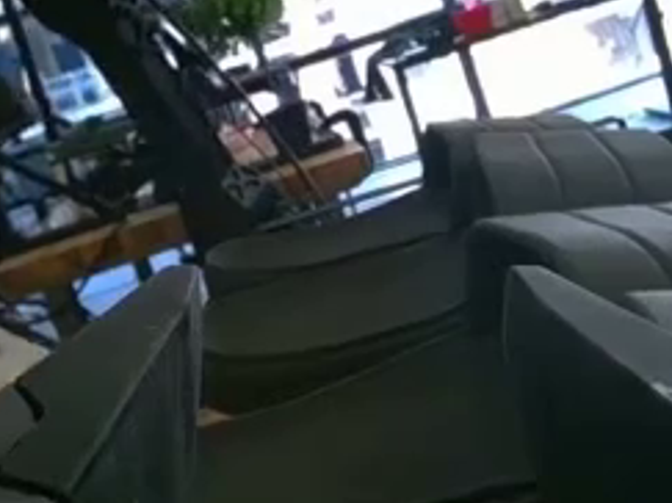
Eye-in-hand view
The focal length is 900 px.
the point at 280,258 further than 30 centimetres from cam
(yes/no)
Yes
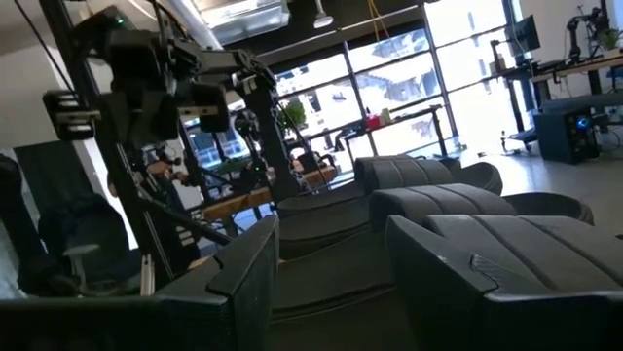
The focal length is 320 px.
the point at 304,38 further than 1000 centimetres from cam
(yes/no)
No
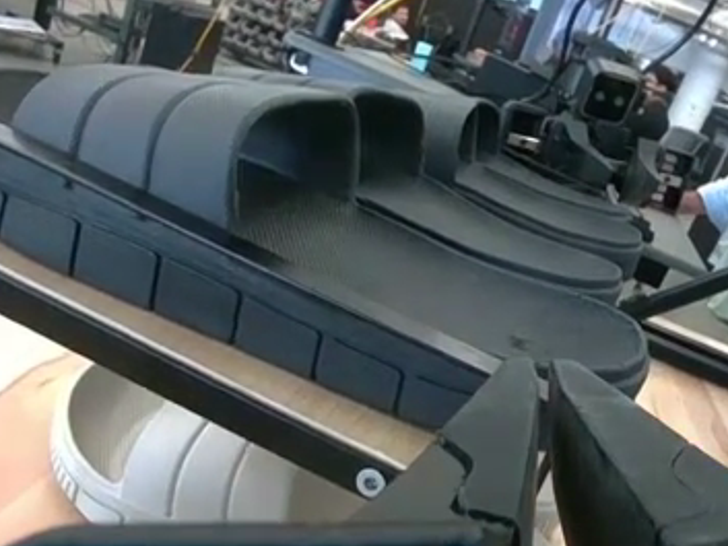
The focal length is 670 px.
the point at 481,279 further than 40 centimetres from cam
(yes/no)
No
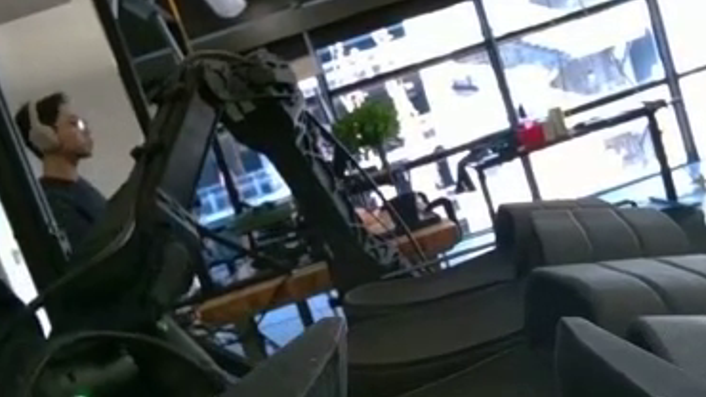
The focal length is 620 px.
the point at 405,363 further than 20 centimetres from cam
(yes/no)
Yes
